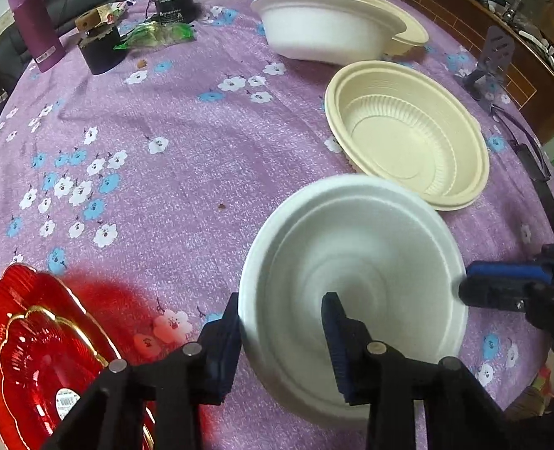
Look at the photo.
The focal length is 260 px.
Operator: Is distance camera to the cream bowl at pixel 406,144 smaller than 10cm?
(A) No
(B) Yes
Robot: (A) No
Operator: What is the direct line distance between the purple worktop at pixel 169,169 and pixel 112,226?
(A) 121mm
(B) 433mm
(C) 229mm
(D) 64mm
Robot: (D) 64mm
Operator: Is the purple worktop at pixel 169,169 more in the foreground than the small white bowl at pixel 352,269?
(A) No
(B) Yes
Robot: (A) No
